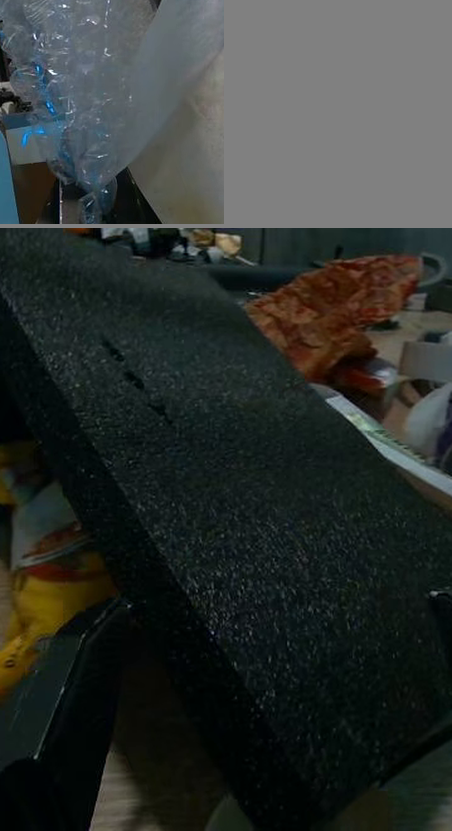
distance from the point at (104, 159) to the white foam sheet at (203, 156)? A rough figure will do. about 41 mm
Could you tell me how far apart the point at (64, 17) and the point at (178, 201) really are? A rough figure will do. about 61 mm
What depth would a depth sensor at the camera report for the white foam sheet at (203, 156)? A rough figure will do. about 113 mm
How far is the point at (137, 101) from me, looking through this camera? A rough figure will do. about 89 mm
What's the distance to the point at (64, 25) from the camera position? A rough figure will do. about 95 mm
